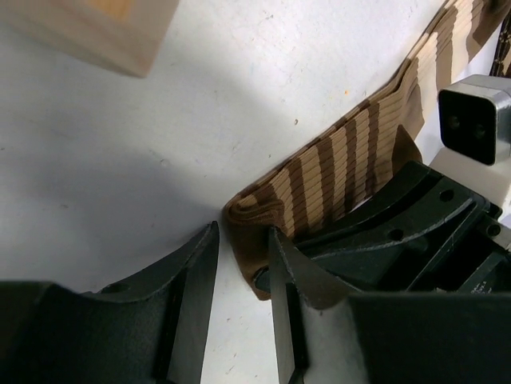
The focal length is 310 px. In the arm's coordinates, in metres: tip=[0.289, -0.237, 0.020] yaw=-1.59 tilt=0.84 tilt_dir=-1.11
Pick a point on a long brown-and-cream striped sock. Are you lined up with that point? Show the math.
Long brown-and-cream striped sock: at (348, 163)
Where the gripper would land if lowered vertically: (234, 226)
Gap right in the picture ≈ 0.098 m
Gap up in the picture ≈ 0.003 m
Picture right, in the arm's axes = (cos(yaw), sin(yaw)) = (cos(-1.59), sin(-1.59)) = (-0.019, -1.000)
Picture up, in the arm's axes = (-sin(yaw), cos(yaw)) = (1.000, -0.019)
Move = gap right × picture right + gap up × picture up = 0.098 × (-0.019, -1.000) + 0.003 × (1.000, -0.019) = (0.001, -0.098) m
New position = tip + move = (0.289, -0.237) + (0.001, -0.098) = (0.290, -0.335) m
Length of the move = √(0.001² + (-0.098)²) = 0.098 m
Lined up (within 0.02 m)? 0.098 ≥ 0.02, so no
